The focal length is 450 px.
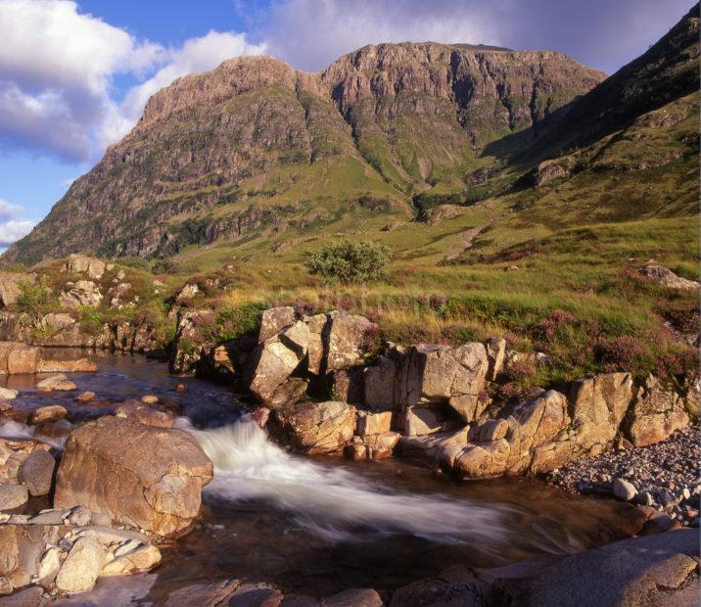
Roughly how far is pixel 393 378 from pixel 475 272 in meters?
19.6

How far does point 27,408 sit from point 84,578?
36.6ft

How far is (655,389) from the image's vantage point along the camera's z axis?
13992 millimetres

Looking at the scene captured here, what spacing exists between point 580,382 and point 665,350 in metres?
3.56

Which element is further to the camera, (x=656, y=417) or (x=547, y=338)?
(x=547, y=338)

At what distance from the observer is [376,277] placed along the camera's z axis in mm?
36031

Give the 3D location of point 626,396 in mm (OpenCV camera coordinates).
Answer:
(8533, 2895, 13953)

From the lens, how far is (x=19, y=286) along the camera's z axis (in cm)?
4181

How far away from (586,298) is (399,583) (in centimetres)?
1544

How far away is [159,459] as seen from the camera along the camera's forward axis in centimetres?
1023

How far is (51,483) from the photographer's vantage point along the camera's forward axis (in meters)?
10.8

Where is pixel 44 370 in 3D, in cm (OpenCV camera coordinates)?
(-1610, 353, 2372)

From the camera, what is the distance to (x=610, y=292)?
22.0 metres

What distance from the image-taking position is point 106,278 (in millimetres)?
48375

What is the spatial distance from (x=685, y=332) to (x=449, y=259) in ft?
189

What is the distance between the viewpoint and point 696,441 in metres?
12.9

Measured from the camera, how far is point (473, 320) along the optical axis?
18.8 meters

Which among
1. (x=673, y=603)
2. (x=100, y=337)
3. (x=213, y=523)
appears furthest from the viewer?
(x=100, y=337)

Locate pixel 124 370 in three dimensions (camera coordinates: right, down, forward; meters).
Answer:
(-13.25, 3.94, 26.47)

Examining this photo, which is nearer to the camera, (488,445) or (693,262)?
(488,445)

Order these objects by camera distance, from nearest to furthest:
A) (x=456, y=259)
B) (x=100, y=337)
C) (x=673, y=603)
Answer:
1. (x=673, y=603)
2. (x=100, y=337)
3. (x=456, y=259)

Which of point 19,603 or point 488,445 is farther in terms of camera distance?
point 488,445

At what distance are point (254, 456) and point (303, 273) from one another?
34308 millimetres
